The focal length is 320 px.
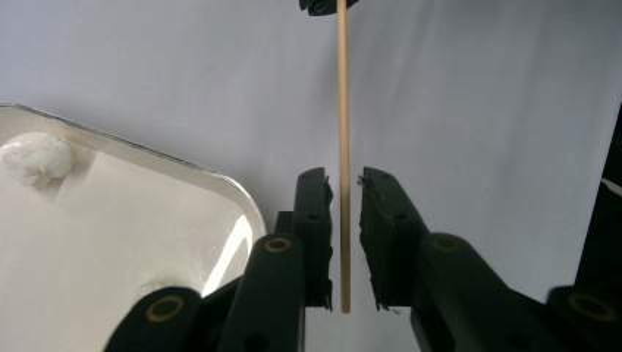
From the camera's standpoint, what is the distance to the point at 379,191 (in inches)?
3.26

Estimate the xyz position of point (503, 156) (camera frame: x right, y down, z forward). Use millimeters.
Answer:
(89, -9, 146)

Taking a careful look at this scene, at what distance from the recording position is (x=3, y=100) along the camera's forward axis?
0.158m

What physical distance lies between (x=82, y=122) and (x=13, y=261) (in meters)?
0.070

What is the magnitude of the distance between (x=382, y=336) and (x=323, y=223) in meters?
0.093

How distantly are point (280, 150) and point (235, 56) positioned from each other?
53 mm

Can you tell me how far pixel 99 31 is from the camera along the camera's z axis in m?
0.161

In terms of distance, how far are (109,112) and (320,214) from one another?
13.6cm

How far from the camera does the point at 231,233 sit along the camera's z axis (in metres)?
0.143

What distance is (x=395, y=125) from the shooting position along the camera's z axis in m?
0.150

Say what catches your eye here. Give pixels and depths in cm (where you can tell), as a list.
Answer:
- tray [110, 242]: 14.4 cm
- skewer [342, 110]

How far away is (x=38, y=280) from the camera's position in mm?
143

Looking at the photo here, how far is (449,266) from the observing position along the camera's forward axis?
6.2cm

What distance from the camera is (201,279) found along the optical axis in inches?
5.57

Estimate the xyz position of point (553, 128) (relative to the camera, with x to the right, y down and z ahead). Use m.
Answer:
(0.113, -0.022, 0.147)
